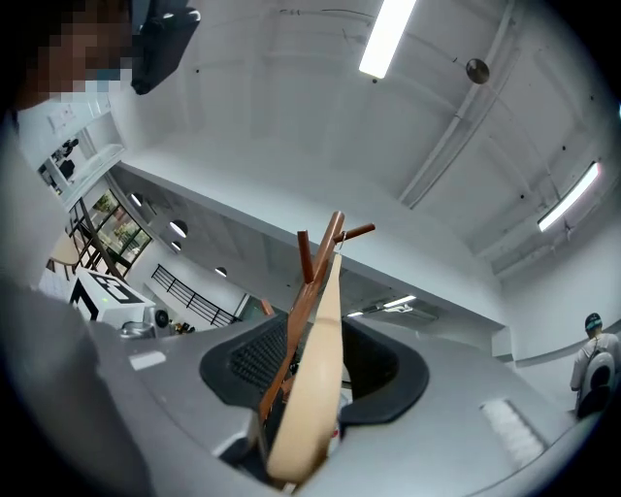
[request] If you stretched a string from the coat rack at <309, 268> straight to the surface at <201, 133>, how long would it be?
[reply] 3.67 m or so.
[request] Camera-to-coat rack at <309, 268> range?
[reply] 0.24 m from the camera.
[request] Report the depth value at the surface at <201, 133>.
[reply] 2.05 m or so.
